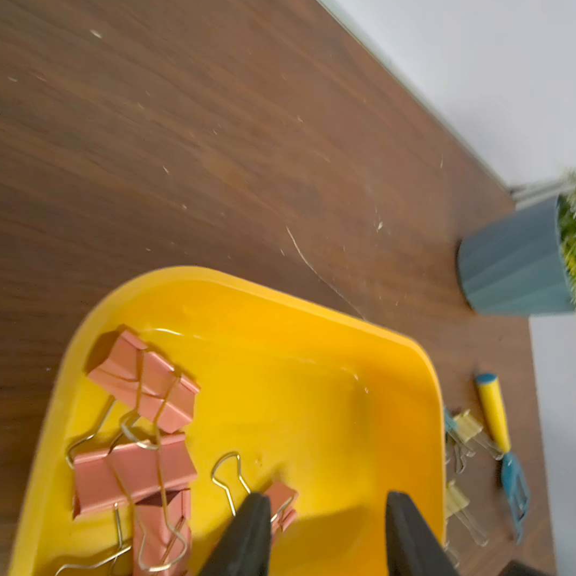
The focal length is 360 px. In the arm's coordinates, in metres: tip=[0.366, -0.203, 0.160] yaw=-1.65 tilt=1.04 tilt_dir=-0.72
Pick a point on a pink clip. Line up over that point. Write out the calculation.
Pink clip: at (104, 469)
Spot straight below the gripper: (142, 459)
Error right in the picture ~ -0.016 m
Error up in the picture ~ -0.003 m
Picture right, in the arm's axes = (cos(yaw), sin(yaw)) = (cos(-1.65), sin(-1.65)) = (-0.079, -0.997)
Picture up, in the arm's axes = (-sin(yaw), cos(yaw)) = (0.997, -0.079)
Move = error right * picture right + error up * picture up = -0.016 * (-0.079, -0.997) + (-0.003) * (0.997, -0.079) = (-0.002, 0.016) m
Goal = tip + move = (0.366, -0.203) + (-0.002, 0.016) = (0.364, -0.187) m
Distance to move = sqrt((-0.002)**2 + 0.016**2) = 0.016 m
Lined up before the move (within 0.02 m)? 0.016 < 0.02, so yes
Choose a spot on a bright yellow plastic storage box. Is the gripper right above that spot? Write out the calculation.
Bright yellow plastic storage box: at (320, 397)
Spot straight below the gripper: (142, 459)
Error right in the picture ~ 0.127 m
Error up in the picture ~ 0.031 m
Picture right, in the arm's axes = (cos(yaw), sin(yaw)) = (cos(-1.65), sin(-1.65)) = (-0.079, -0.997)
Picture up, in the arm's axes = (-sin(yaw), cos(yaw)) = (0.997, -0.079)
Move = error right * picture right + error up * picture up = 0.127 * (-0.079, -0.997) + 0.031 * (0.997, -0.079) = (0.021, -0.129) m
Goal = tip + move = (0.366, -0.203) + (0.021, -0.129) = (0.387, -0.332) m
Distance to move = sqrt(0.021**2 + (-0.129)**2) = 0.131 m
Lined up (within 0.02 m)? 0.131 >= 0.02, so no
